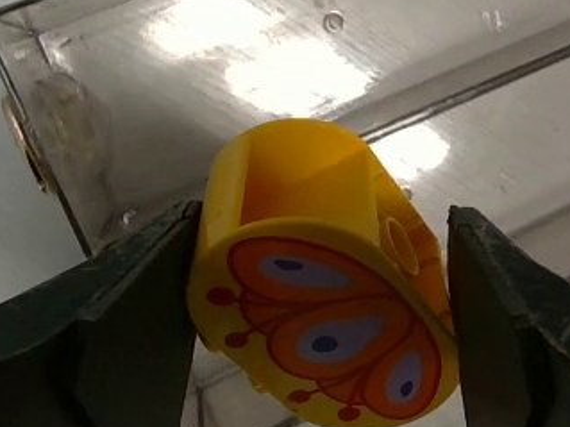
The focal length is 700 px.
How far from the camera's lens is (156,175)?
281 mm

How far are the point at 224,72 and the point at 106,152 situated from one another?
0.179 feet

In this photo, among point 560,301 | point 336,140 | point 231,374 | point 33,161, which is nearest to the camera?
point 560,301

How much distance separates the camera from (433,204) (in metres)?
0.302

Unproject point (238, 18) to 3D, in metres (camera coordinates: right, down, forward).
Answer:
(-0.018, -0.077, 0.275)

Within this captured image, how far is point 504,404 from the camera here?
0.095m

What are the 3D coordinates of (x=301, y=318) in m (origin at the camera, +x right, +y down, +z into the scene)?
(0.003, 0.020, 0.135)

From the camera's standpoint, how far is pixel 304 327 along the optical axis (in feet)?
0.446

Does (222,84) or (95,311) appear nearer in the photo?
(95,311)

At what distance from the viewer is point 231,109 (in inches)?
11.07

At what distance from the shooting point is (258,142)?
14.8 cm

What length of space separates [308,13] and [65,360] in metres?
0.223

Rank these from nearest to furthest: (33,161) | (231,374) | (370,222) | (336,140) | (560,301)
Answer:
(560,301), (370,222), (336,140), (33,161), (231,374)

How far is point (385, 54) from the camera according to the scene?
0.940 ft

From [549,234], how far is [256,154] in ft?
0.683

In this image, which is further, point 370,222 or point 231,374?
point 231,374

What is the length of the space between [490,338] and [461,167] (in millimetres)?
206

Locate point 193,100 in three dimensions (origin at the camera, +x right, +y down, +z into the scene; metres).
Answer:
(-0.036, -0.045, 0.278)

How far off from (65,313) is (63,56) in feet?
0.654

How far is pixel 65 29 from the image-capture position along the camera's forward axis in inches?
10.46

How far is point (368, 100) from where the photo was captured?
289mm

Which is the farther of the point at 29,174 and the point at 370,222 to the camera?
the point at 29,174

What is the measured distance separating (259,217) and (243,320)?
20 millimetres
